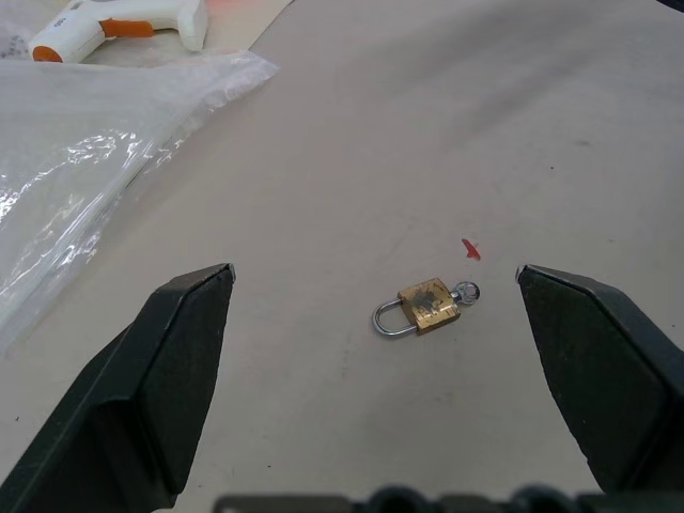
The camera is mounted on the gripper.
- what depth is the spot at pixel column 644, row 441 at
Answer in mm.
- About 63 millimeters.
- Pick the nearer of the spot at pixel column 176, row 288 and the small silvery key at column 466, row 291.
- The spot at pixel column 176, row 288.
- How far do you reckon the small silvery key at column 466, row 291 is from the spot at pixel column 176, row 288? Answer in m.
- About 0.161 meters.
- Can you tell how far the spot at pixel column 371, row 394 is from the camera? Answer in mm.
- About 180 millimeters.
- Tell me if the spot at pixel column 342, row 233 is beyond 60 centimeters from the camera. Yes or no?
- No.
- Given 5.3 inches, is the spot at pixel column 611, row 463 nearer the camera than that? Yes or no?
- Yes.
